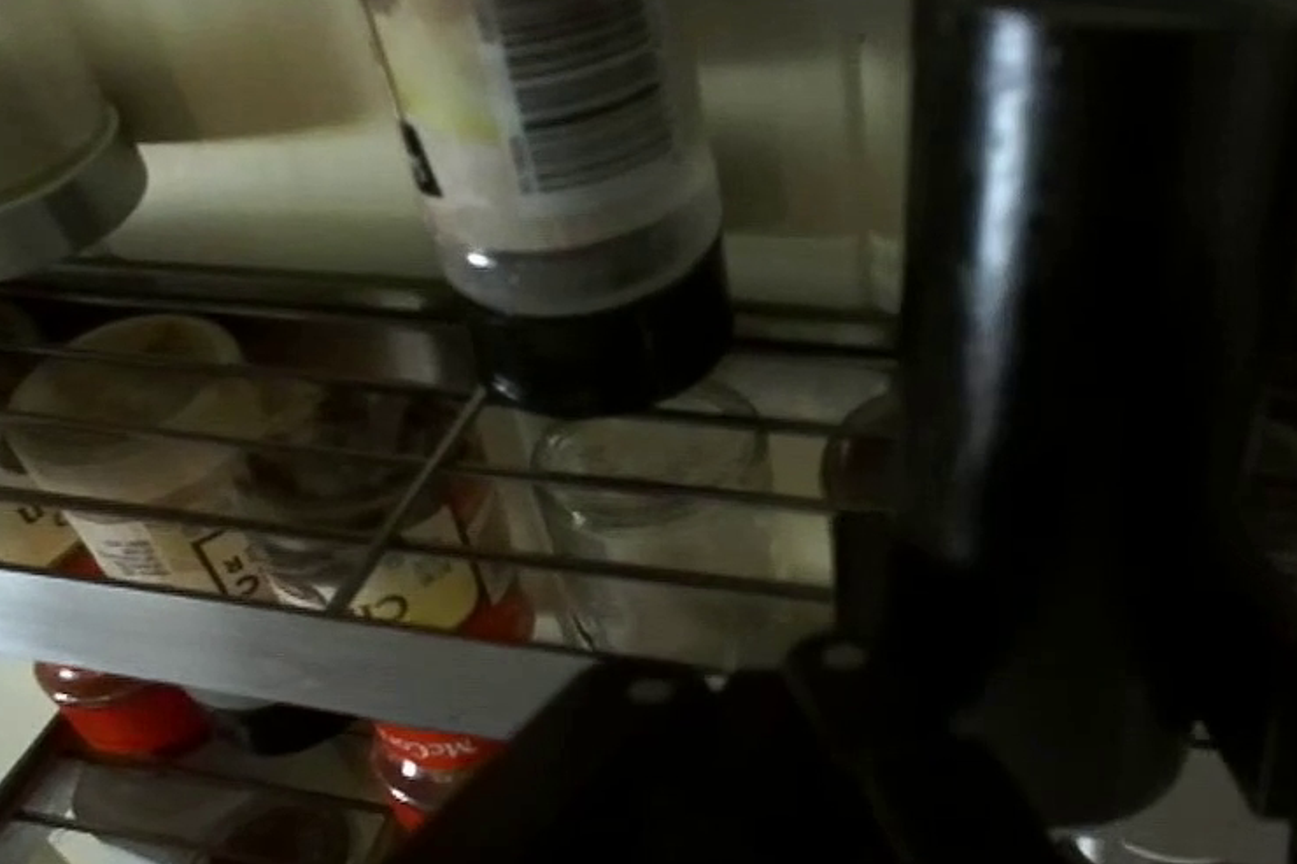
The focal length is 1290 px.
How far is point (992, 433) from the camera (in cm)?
13.2
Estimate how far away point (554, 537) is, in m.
0.213
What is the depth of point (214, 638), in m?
0.202
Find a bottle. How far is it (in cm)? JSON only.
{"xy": [535, 60], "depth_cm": 16.2}
